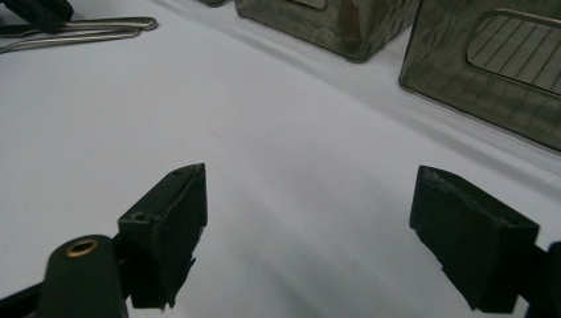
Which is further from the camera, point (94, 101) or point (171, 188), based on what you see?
point (94, 101)

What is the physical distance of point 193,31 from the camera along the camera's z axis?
274 millimetres

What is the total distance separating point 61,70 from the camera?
0.821ft

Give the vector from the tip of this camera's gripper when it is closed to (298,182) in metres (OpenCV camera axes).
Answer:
(0.001, 0.006, 0.043)

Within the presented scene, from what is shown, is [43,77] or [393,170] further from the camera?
[43,77]

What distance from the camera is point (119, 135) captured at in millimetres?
192

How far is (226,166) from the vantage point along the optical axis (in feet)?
0.548

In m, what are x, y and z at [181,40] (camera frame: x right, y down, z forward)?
(-0.090, -0.109, 0.264)

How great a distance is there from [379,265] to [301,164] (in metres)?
0.065

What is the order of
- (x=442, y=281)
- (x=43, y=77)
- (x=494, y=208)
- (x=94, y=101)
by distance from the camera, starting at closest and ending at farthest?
(x=494, y=208) → (x=442, y=281) → (x=94, y=101) → (x=43, y=77)

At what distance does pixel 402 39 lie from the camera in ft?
0.770

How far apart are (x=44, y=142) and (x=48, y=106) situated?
0.042m

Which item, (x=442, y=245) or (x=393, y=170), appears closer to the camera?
(x=442, y=245)

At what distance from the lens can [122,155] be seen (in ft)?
0.592

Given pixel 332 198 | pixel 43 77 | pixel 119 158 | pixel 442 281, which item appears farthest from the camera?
pixel 43 77

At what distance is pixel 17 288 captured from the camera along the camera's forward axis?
13.0 cm

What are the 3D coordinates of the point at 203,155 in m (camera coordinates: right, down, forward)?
(-0.047, -0.002, 0.174)

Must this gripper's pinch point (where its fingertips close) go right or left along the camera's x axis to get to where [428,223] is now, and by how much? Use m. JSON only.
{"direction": "right", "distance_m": 0.037}

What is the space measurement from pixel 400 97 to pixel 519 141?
0.228 ft

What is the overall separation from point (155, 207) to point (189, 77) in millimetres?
180

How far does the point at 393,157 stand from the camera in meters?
0.160

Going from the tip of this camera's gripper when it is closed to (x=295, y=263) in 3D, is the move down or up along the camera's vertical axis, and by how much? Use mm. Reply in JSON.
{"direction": "down", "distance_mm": 40}

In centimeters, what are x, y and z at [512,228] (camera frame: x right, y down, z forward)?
(5.0, 1.5, 6.1)

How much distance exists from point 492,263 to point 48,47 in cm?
37.4

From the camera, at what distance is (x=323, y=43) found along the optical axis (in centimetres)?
22.9

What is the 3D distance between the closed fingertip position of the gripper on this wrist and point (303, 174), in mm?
46

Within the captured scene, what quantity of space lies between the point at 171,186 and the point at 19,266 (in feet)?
0.408
